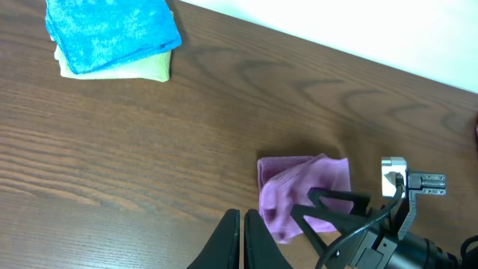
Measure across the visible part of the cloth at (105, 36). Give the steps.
Real size ≈ 16.3 cm
Edge pixels: (52, 36), (179, 36)
Size in pixels = 179 - 52 = 127 px
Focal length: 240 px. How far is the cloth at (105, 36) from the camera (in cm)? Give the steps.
Distance = focal length × real size / size in pixels = 240 × 16.3 / 127 = 30.8 cm
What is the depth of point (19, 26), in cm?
34.8
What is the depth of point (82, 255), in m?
0.303
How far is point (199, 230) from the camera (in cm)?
34.2
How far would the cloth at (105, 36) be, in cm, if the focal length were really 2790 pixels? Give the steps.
Distance = focal length × real size / size in pixels = 2790 × 16.3 / 127 = 358.1 cm
